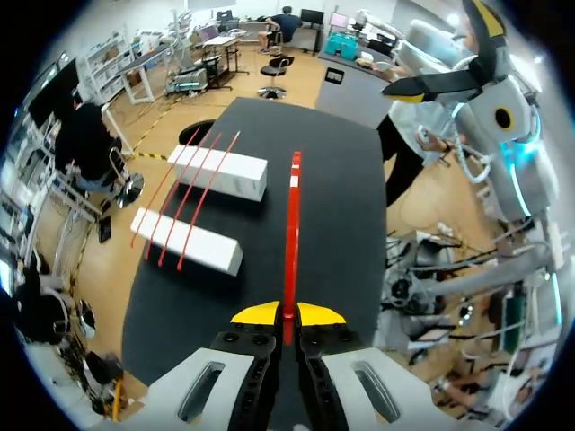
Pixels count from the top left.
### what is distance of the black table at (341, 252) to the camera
approx. 50 centimetres

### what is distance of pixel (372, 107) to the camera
approx. 145 centimetres

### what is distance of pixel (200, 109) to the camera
approx. 178 centimetres

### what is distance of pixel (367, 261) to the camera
approx. 50 centimetres

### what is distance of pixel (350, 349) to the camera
approx. 6 centimetres

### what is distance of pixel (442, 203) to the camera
approx. 171 centimetres

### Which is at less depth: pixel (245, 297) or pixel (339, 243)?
pixel (245, 297)

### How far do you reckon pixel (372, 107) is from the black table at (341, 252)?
approx. 163 centimetres

